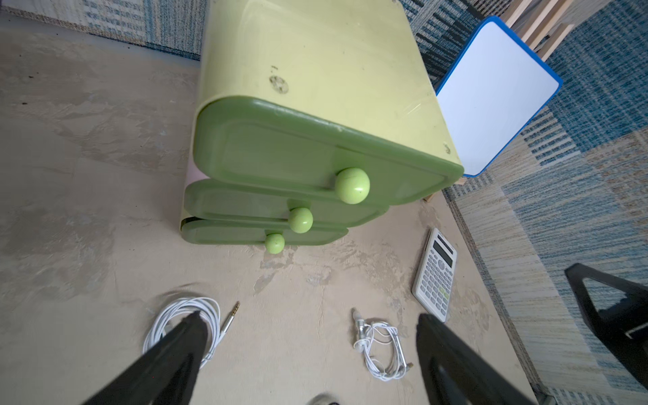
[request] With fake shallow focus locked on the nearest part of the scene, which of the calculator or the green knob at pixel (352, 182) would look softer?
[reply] the calculator
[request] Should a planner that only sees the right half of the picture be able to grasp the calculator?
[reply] yes
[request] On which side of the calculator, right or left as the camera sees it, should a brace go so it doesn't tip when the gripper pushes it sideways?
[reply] right
